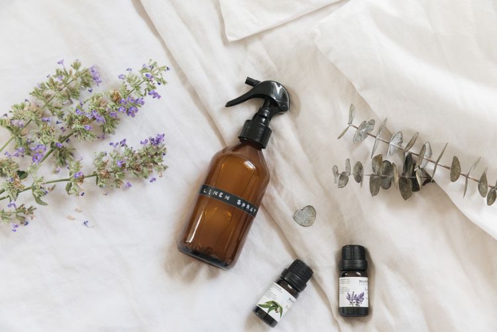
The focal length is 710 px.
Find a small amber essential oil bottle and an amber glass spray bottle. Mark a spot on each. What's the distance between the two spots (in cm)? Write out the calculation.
Small amber essential oil bottle: at (353, 281), depth ≈ 68.2 cm
Amber glass spray bottle: at (233, 184), depth ≈ 67.1 cm
Gap across the image ≈ 14.7 cm
Depth gap = 68.2 − 67.1 = 1.1 cm
Total distance = √(gap across the image² + depth gap²) = √(14.7² + 1.1²) = 14.7 cm
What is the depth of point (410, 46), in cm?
66.6
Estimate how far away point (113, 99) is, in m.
0.680
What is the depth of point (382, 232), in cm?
68.0
